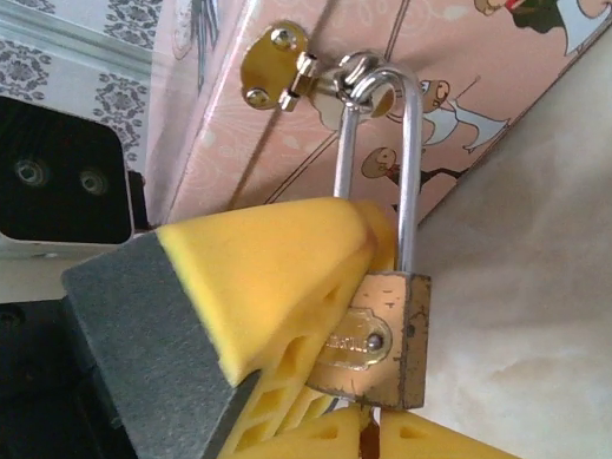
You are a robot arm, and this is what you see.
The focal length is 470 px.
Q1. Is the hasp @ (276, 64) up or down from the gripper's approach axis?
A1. up

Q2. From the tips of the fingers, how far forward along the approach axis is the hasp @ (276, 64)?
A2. 4.4 centimetres

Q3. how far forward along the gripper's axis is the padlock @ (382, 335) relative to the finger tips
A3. 0.6 centimetres

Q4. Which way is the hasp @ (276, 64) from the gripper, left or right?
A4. left

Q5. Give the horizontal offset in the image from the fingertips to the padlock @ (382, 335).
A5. right 0.3 centimetres

